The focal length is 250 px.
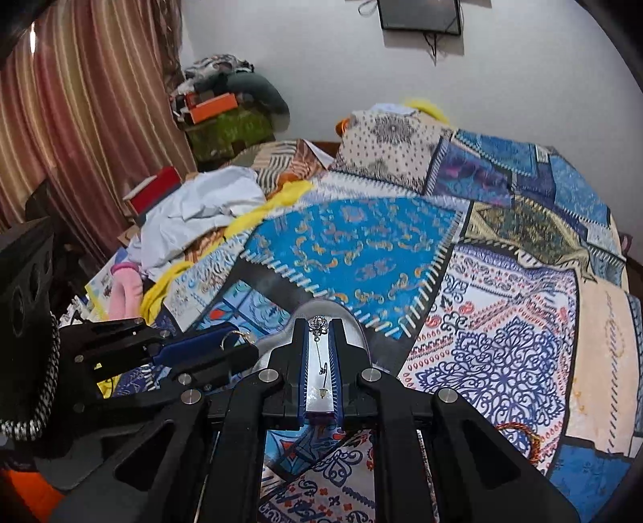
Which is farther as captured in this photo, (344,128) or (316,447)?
(344,128)

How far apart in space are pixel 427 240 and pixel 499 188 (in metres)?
0.347

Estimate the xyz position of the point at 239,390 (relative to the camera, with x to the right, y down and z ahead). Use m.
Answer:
(-0.024, 0.041, 0.073)

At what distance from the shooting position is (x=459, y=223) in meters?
0.318

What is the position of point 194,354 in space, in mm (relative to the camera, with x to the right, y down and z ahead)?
(-72, 53, 132)

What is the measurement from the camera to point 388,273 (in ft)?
0.810

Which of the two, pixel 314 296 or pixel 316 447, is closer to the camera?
pixel 316 447

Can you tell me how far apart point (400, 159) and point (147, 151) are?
5.401 ft

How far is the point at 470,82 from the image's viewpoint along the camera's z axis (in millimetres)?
791

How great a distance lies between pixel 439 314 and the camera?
0.683 ft

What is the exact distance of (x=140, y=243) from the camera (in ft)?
2.127

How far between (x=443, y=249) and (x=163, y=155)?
179.5 centimetres

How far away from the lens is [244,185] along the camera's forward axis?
32.26 inches

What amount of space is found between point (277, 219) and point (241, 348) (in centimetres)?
20.8

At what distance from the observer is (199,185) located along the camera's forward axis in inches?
30.29

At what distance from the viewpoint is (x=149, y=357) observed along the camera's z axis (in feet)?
0.393

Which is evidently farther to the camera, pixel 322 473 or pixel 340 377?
pixel 322 473

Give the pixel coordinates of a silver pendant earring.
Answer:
(320, 327)
